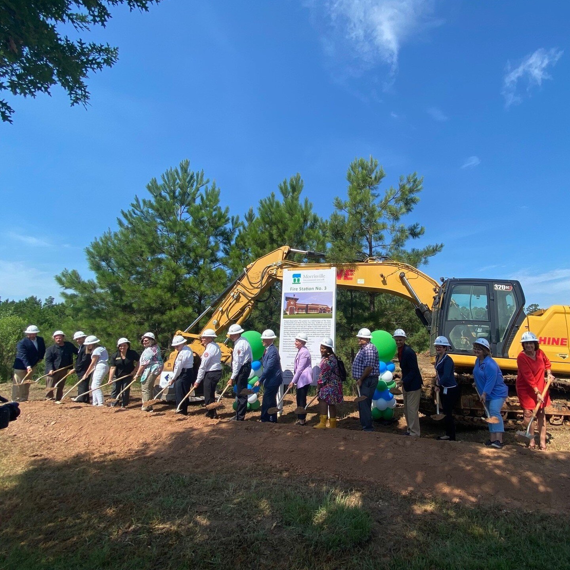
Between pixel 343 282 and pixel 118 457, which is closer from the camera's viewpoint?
pixel 118 457

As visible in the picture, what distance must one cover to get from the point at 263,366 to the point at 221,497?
4423 mm

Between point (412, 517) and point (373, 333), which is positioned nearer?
point (412, 517)

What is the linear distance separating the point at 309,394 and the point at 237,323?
3.29 metres

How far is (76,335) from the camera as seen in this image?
10.4 metres

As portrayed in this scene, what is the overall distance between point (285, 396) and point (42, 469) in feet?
22.2

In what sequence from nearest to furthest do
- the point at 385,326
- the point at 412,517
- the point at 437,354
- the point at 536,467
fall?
the point at 412,517
the point at 536,467
the point at 437,354
the point at 385,326

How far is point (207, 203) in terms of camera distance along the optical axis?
1470 cm

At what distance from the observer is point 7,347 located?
16688 mm

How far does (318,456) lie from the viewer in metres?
5.58

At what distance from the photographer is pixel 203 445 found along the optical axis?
20.1 feet

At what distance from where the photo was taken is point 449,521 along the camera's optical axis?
12.8 feet

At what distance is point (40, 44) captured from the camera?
4374 millimetres

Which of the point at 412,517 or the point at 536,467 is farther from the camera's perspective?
the point at 536,467

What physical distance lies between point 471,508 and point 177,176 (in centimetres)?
1356

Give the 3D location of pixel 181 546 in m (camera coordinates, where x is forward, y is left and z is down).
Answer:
(3.45, 0.82, 2.08)

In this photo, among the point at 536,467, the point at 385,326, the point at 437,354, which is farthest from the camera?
the point at 385,326

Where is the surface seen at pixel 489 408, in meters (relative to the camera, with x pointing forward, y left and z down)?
(6.41, -3.03, 1.82)

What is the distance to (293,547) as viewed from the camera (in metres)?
3.45

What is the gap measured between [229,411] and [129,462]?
4.09 metres

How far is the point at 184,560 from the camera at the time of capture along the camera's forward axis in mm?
3272

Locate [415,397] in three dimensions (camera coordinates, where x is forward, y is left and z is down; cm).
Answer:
(704, -211, 183)

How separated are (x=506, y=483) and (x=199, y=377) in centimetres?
522
